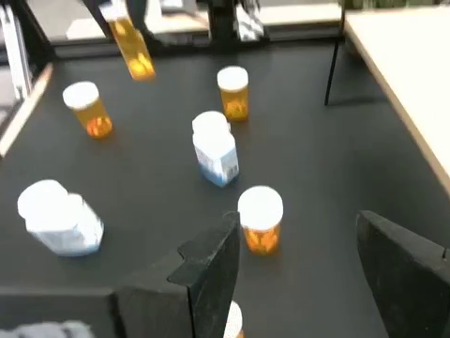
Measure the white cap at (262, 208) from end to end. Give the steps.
Real span ≈ 4.3 cm
Endpoints: (238, 208), (282, 208)
Span in the image = 282 − 238 = 44 px
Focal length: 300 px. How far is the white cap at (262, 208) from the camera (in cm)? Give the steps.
Distance from the camera = focal length × real span ÷ span in the image = 300 × 4.3 ÷ 44 = 29.3 cm
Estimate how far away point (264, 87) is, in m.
0.54
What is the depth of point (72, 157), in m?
0.44
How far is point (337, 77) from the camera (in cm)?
55.2
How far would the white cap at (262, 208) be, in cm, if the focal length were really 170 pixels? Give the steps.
Distance from the camera = focal length × real span ÷ span in the image = 170 × 4.3 ÷ 44 = 16.6 cm
